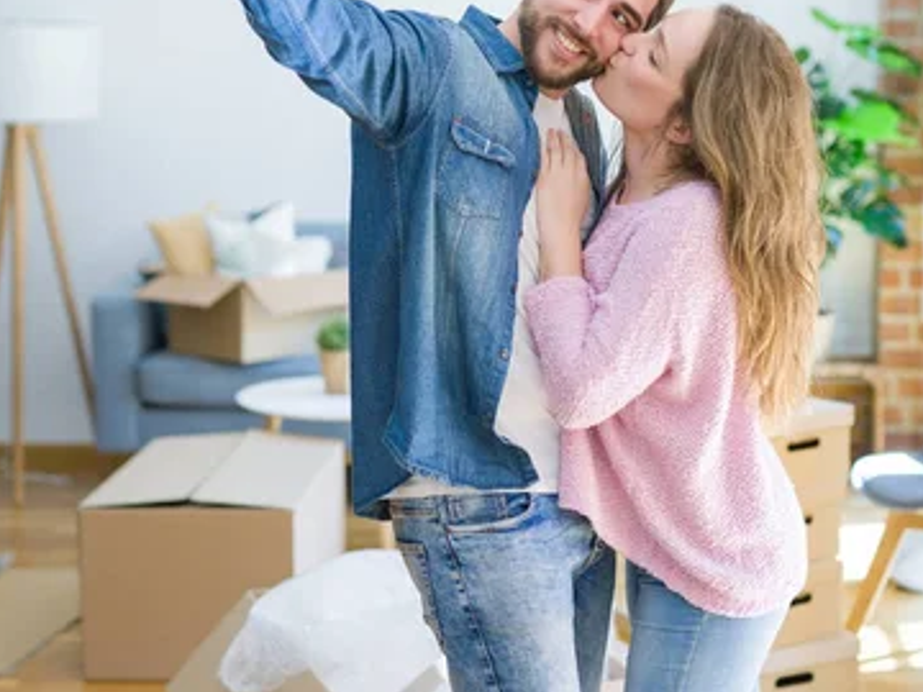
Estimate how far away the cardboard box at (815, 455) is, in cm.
410.9
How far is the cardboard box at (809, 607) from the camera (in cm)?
414.5
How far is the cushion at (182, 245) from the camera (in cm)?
637.9
